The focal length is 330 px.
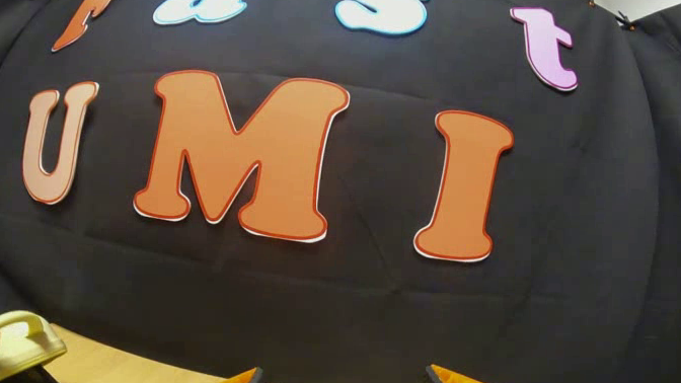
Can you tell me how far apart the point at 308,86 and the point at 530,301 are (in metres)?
0.684

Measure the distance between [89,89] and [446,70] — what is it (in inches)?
30.56

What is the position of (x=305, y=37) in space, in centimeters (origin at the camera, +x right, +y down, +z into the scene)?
(-6.9, -35.5, 59.2)

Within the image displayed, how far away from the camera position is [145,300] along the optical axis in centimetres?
54.8

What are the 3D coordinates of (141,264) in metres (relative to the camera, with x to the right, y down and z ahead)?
(-0.396, 0.153, 0.545)

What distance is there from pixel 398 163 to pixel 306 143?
169 millimetres

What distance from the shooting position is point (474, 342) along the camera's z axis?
58.9 cm

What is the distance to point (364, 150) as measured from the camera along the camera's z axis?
1.898ft

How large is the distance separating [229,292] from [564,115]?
86.4 centimetres

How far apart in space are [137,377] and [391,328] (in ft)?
1.839

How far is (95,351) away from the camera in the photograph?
1.709ft

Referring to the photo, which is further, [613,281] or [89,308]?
[613,281]

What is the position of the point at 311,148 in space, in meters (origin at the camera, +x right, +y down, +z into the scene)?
(-0.050, -0.086, 0.565)

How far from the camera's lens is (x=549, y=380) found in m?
0.590

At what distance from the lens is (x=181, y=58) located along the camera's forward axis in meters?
0.576

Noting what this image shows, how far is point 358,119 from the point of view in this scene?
58.1cm

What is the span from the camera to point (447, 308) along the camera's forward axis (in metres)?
0.584

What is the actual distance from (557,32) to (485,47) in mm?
287

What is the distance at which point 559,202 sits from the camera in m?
0.613
